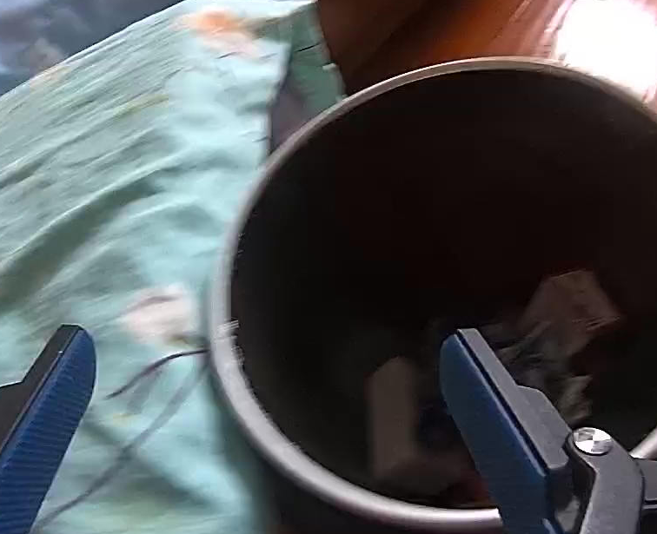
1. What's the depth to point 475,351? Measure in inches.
Approximately 4.2 inches.
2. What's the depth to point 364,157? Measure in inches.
Approximately 10.1 inches.
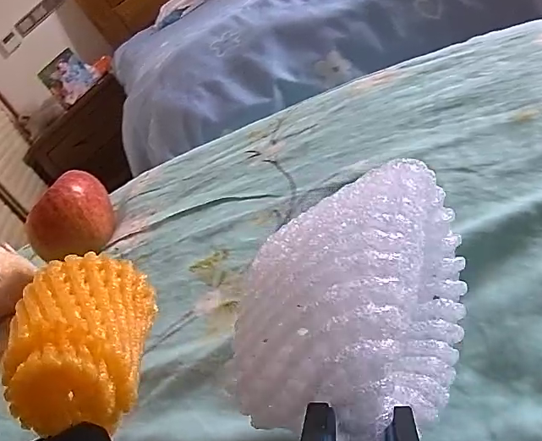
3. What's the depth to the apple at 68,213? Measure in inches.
Approximately 17.6 inches.
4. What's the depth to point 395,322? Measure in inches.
Approximately 4.2 inches.
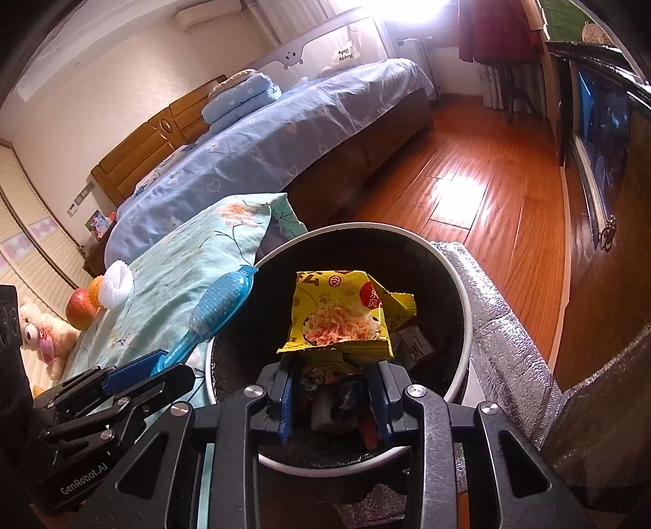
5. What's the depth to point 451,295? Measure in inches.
Approximately 6.2 inches.
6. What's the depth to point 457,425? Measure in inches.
Approximately 2.4 inches.
